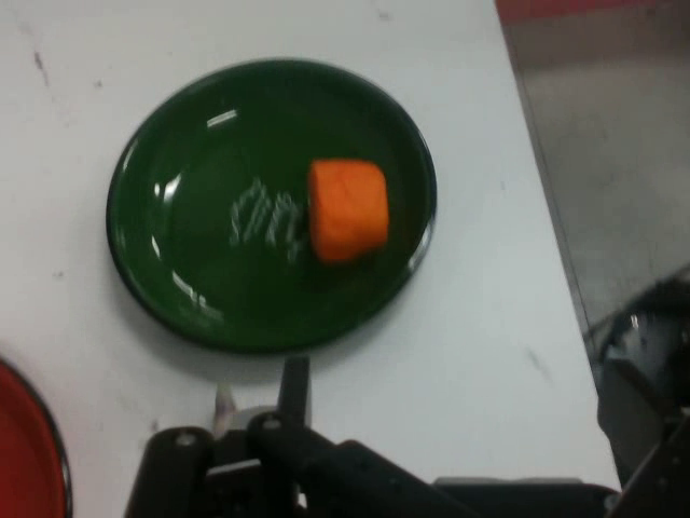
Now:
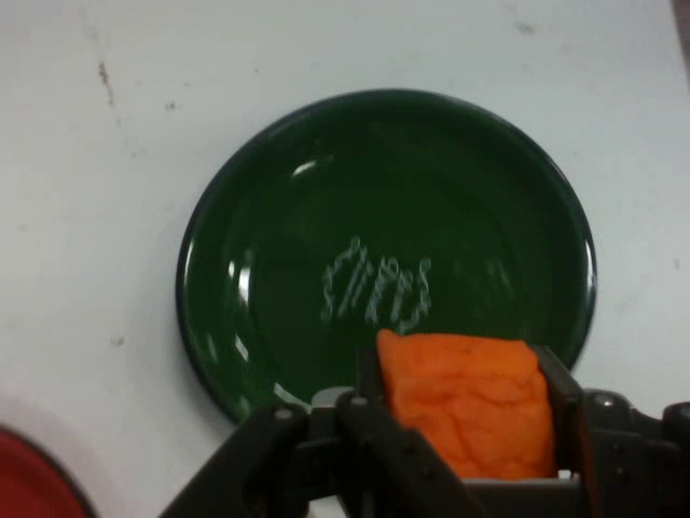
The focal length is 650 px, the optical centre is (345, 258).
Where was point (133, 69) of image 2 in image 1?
[63, 56]
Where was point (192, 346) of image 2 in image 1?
[122, 262]
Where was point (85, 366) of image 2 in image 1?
[30, 293]
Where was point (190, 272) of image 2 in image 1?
[118, 206]
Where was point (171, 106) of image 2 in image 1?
[99, 84]
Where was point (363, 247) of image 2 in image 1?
[263, 186]
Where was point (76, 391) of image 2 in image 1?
[22, 314]
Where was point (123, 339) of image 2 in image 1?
[63, 272]
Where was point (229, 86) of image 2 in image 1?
[147, 67]
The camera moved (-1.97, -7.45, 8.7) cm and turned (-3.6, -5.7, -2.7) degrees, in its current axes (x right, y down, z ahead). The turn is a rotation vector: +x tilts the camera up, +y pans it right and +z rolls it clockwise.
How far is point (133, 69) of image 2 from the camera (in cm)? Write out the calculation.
Same point in image 1: (63, 56)
Lens distortion: small
With the camera's turn undone = (63, 56) rotated by (3.6, 5.7, 2.7) degrees = (142, 7)
Parallax in y = 7 − 69 = -62 px
Pixels from centre = 7 − 258 = -251 px
Depth = (focal length × move down − pixels from centre × move ahead) / parallax = (650 × (-7.45) − (-251) × 8.7) / (-62) = (-4842.5 − (-2183.7)) / (-62) = -2658.8 / (-62) = 42.9 cm
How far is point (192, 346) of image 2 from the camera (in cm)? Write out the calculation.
Same point in image 1: (122, 262)
Lens distortion: small
With the camera's turn undone = (122, 262) rotated by (3.6, 5.7, 2.7) degrees = (193, 213)
Parallax in y = 213 − 346 = -133 px
Pixels from centre = 213 − 258 = -45 px
Depth = (focal length × move down − pixels from centre × move ahead) / parallax = (650 × (-7.45) − (-45) × 8.7) / (-133) = (-4842.5 − (-391.5)) / (-133) = -4451 / (-133) = 33.5 cm
